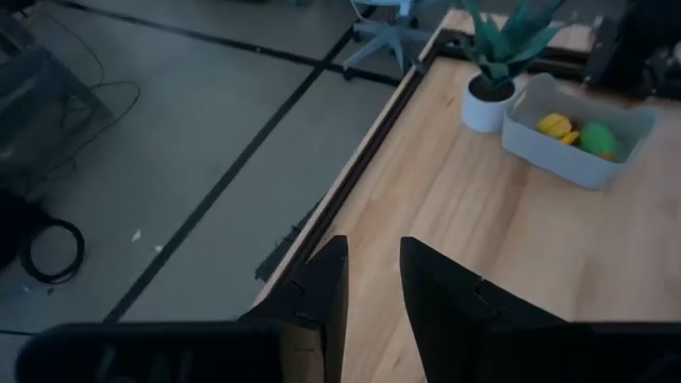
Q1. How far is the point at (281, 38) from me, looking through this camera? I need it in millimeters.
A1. 2632 millimeters, roughly.

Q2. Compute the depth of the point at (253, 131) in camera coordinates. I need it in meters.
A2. The camera is 2.108 meters from the point at (253, 131).

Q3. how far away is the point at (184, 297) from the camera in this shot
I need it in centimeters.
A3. The point at (184, 297) sits about 156.9 centimeters away.

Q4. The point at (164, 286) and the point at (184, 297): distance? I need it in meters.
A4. Approximately 0.132 meters.

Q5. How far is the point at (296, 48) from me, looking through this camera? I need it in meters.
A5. Estimated at 2.526 meters.

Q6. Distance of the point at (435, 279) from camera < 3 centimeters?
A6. no

